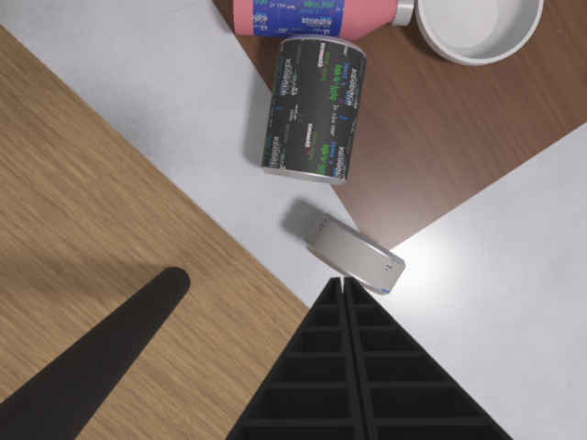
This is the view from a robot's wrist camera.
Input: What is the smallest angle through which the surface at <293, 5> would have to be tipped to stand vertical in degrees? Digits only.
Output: 59
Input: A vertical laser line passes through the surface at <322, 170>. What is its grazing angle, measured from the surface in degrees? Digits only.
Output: 72
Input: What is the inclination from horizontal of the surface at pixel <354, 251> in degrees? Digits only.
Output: 15
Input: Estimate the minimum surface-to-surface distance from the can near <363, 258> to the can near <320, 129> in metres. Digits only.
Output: 0.025
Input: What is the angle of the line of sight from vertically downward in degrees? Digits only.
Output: 6
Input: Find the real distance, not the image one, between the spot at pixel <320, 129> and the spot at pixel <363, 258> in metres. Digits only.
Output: 0.104
